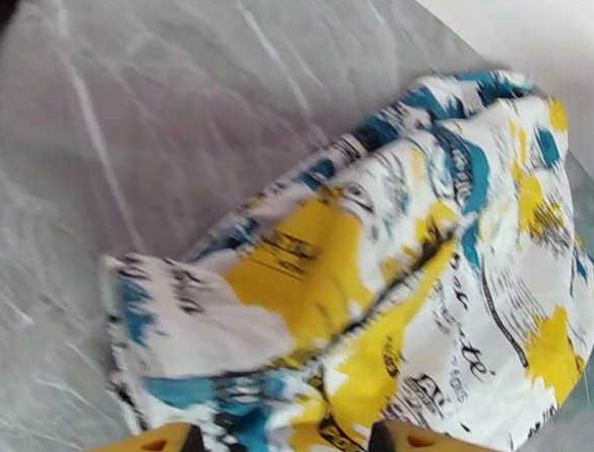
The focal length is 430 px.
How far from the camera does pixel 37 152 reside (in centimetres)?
17.5

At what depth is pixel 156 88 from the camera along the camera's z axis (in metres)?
0.212

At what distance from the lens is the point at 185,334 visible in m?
0.129

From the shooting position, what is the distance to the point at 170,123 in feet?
0.701

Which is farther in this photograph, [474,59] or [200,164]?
[474,59]

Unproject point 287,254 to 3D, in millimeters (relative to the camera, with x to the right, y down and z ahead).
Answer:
(-4, 12, 177)

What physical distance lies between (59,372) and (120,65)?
0.157 meters

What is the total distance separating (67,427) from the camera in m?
0.161

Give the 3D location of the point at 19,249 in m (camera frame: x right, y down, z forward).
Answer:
(-0.126, 0.011, 0.165)

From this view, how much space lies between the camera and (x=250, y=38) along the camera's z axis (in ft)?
0.814

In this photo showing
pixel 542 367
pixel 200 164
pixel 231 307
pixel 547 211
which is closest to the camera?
pixel 231 307

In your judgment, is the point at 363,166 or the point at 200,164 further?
the point at 200,164

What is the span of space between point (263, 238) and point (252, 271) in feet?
0.072

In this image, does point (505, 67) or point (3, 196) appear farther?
point (505, 67)

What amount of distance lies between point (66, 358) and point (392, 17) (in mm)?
340

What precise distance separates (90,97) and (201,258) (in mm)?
100

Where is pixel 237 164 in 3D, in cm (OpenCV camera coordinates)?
(-3.2, -3.3, 23.1)

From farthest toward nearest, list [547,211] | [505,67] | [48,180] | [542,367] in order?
[505,67], [547,211], [542,367], [48,180]

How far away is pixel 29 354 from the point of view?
0.159 metres

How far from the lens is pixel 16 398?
151mm

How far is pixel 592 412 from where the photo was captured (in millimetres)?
465

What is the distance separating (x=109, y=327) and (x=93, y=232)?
0.045 metres

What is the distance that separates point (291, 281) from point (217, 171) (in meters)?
0.087
